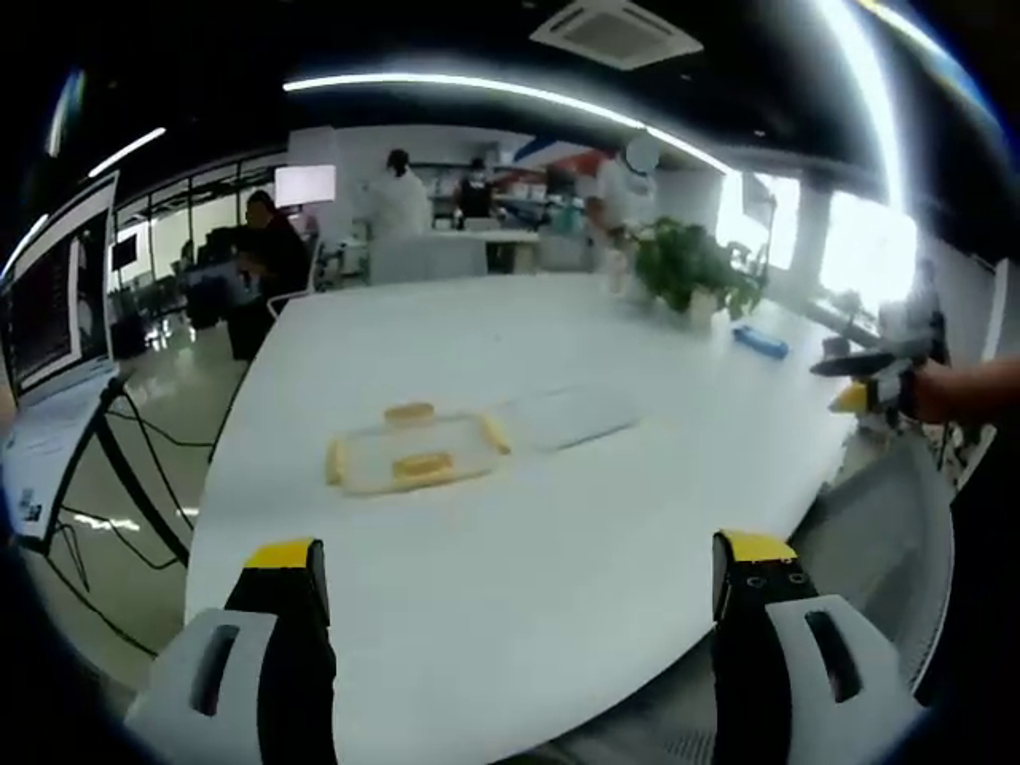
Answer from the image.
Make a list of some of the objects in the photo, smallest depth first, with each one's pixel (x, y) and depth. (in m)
clear plastic container: [423, 448]; 0.370 m
clear plastic container: [569, 416]; 0.447 m
green potted plant: [686, 266]; 0.779 m
blue object: [746, 335]; 0.800 m
computer monitor: [294, 185]; 1.980 m
computer monitor: [560, 180]; 4.237 m

